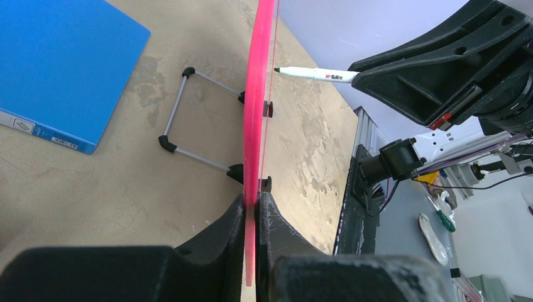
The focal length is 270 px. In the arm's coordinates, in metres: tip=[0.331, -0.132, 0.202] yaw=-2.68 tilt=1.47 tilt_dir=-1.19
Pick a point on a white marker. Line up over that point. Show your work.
White marker: at (315, 73)
Going straight down, the gripper lands at: (138, 263)
Gap right in the image ≈ 0.042 m
Gap up in the image ≈ 0.121 m
Image right, in the arm's axes = (cos(yaw), sin(yaw)) = (cos(-2.68), sin(-2.68)) = (-0.895, -0.445)
Image up, in the arm's axes = (-sin(yaw), cos(yaw)) = (0.445, -0.895)
Move = gap right × image right + gap up × image up = 0.042 × (-0.895, -0.445) + 0.121 × (0.445, -0.895) = (0.016, -0.127) m
New position = tip + move = (0.331, -0.132) + (0.016, -0.127) = (0.347, -0.259) m
Distance to move = √(0.016² + (-0.127)²) = 0.128 m
Lined up before moving (within 0.02 m)? 0.128 ≥ 0.02, so no
